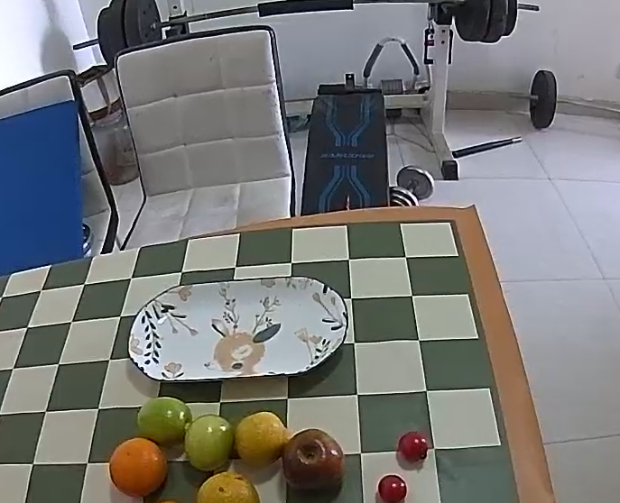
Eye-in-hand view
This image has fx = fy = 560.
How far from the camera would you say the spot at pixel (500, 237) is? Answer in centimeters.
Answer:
195 cm
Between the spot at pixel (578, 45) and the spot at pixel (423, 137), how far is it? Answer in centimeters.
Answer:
97 cm
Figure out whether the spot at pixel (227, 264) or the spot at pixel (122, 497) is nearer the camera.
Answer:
The spot at pixel (122, 497)
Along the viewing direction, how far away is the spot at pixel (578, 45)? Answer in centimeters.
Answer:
244 cm
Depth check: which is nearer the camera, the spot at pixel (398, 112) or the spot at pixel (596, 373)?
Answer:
The spot at pixel (596, 373)
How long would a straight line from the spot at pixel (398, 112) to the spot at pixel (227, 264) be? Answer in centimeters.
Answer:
202 cm
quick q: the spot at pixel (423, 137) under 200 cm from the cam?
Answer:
No
